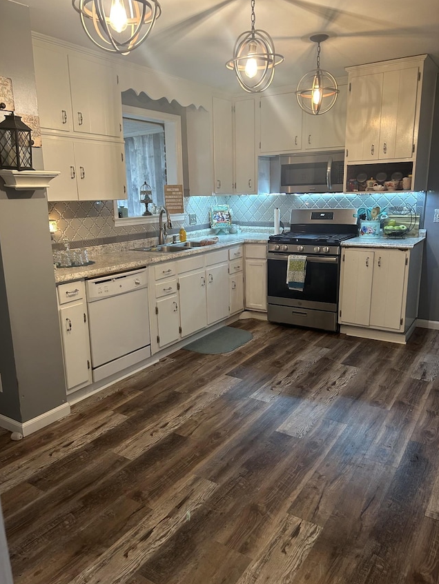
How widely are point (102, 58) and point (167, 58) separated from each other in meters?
0.54

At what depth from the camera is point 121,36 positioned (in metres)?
1.82

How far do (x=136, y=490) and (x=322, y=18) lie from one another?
3073 millimetres

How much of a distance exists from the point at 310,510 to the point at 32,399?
1800 mm

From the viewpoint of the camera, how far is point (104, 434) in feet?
9.30

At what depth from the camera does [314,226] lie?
5019 millimetres

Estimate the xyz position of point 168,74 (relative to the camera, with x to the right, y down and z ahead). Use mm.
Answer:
(-480, -2037, 4211)

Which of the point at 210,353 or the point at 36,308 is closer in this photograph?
the point at 36,308

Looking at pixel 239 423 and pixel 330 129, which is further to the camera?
pixel 330 129

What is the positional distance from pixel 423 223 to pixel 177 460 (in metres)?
3.50

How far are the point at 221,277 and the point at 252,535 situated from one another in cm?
295

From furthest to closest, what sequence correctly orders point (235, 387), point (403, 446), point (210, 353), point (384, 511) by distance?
1. point (210, 353)
2. point (235, 387)
3. point (403, 446)
4. point (384, 511)

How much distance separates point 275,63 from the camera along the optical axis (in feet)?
8.34

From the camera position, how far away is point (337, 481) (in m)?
2.35

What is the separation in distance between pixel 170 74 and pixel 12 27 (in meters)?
1.89

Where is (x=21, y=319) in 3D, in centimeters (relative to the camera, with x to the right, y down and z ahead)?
(-120, 17, 272)

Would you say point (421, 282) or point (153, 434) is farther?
point (421, 282)

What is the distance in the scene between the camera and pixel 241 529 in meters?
2.03

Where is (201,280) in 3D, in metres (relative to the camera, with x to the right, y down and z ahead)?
(-0.17, -0.11, 4.37)

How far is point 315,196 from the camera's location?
5055 millimetres

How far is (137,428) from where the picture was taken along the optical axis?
2.89 meters

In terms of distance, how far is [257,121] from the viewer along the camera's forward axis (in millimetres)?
5039

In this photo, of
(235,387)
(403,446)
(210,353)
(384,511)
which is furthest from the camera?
(210,353)
